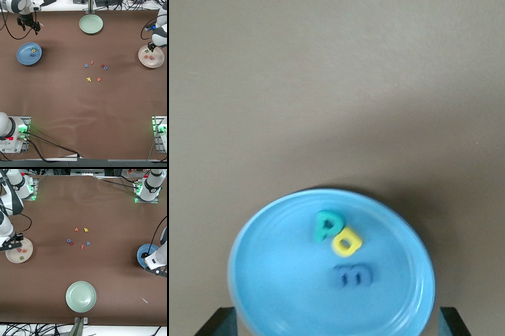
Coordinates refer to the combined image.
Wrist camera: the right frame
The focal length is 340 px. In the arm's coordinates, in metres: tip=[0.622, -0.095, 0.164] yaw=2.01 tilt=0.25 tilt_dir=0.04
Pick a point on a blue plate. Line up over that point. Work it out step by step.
Blue plate: pixel (270, 324)
Spot straight below the gripper: (364, 202)
Error right in the image ≈ -0.100 m
Error up in the image ≈ -0.133 m
Image right, in the arm's axes = (cos(yaw), sin(yaw)) = (cos(2.01), sin(2.01)) = (-0.425, 0.905)
Image up, in the arm's axes = (-sin(yaw), cos(yaw)) = (-0.905, -0.425)
Move = error right × image right + error up × image up = -0.100 × (-0.425, 0.905) + (-0.133) × (-0.905, -0.425) = (0.163, -0.034) m
Target = tip + move = (0.622, -0.095) + (0.163, -0.034) = (0.785, -0.129) m
Distance to move = √(0.163² + (-0.034)²) = 0.167 m
Already lined up (within 0.02 m)? 0.167 ≥ 0.02, so no
